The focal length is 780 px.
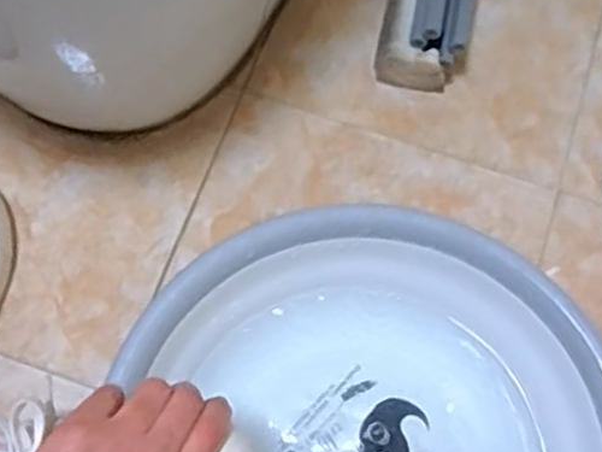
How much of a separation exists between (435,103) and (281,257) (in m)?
0.266

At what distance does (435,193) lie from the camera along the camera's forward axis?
0.690 metres

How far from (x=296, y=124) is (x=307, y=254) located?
19.4 centimetres

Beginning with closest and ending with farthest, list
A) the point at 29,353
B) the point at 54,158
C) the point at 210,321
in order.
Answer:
1. the point at 210,321
2. the point at 29,353
3. the point at 54,158

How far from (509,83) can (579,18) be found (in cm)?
10.3

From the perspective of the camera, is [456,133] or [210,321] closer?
[210,321]

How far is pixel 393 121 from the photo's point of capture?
72.2 centimetres

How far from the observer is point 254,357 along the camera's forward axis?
60.3cm

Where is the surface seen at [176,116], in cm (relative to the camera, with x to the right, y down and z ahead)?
(-11.3, -9.9, 71.3)

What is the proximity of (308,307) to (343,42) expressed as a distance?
0.881 feet

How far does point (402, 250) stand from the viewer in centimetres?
56.2

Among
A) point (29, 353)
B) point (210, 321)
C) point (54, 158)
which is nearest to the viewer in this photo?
point (210, 321)

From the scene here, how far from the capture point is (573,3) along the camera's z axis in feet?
2.539

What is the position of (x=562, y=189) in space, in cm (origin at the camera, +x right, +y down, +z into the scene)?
(23.3, -3.2, 69.8)

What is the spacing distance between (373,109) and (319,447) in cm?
31.1

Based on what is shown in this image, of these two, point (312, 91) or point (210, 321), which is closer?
point (210, 321)

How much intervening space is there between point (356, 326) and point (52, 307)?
0.250 meters

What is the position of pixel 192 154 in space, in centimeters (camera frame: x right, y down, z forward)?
(-9.8, -6.3, 70.1)

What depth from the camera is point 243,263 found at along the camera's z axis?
0.542m

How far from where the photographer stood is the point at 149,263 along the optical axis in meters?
0.658

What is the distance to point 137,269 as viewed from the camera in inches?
25.79

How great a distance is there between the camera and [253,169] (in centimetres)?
70.1

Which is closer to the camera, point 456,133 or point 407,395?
point 407,395
